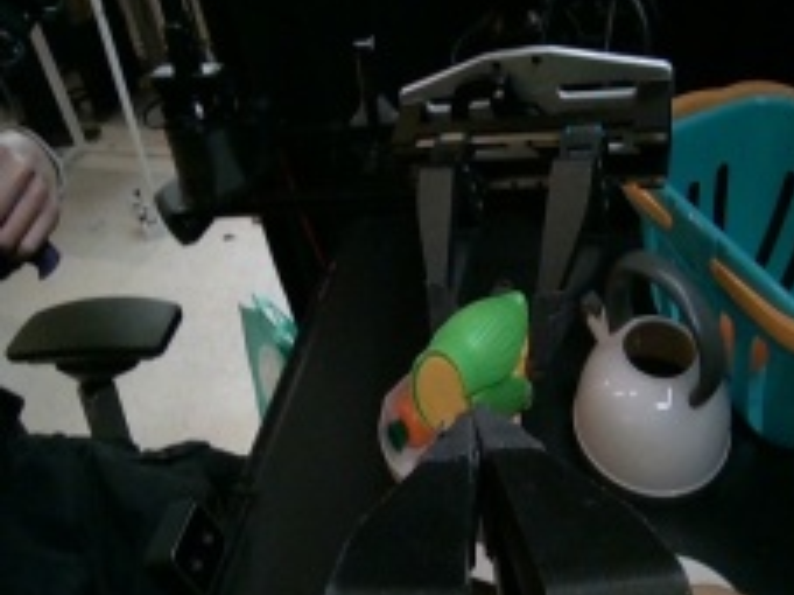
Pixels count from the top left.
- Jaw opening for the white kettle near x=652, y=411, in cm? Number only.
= 10.3
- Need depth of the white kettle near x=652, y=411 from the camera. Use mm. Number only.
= 388
